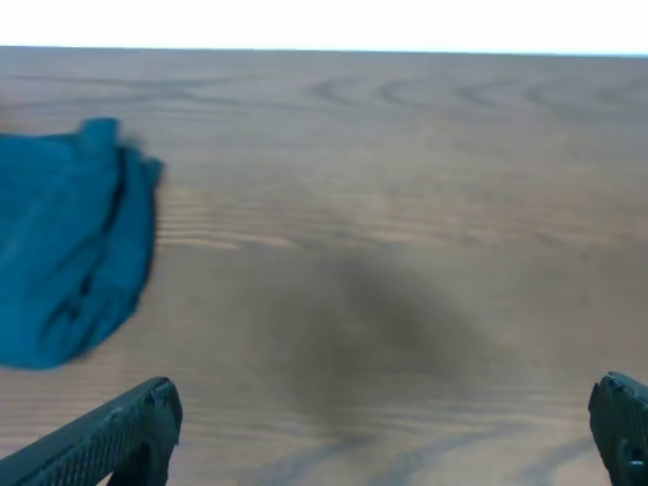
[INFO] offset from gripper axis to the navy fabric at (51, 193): Left: 31.1 cm and down: 6.4 cm.
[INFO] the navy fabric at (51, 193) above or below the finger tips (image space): Above.
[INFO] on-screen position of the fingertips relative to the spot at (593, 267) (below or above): Below.
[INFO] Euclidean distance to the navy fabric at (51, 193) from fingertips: 44.4 cm.
